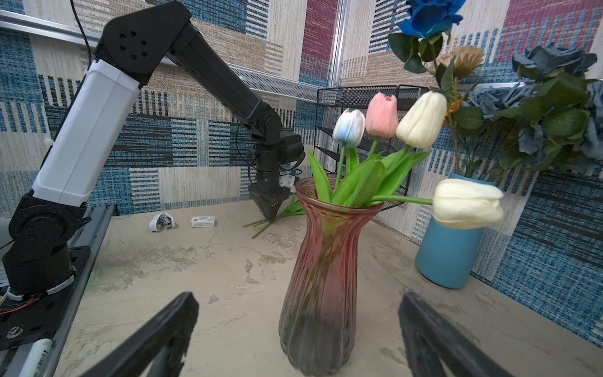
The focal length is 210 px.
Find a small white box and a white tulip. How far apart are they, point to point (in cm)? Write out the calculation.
Small white box: at (202, 221), depth ≈ 56.2 cm
White tulip: at (465, 200), depth ≈ 15.5 cm
Difference in the image plane ≈ 38.5 cm
Depth difference = 56.2 - 15.5 = 40.7 cm
Distance = √(difference in the image plane² + depth difference²) = √(38.5² + 40.7²) = 56.0 cm
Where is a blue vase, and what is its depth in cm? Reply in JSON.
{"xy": [444, 259], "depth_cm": 42.7}
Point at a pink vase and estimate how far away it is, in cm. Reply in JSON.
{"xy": [317, 324], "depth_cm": 24.9}
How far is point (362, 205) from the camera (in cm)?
20.6
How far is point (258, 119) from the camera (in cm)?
43.6
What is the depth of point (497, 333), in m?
0.35
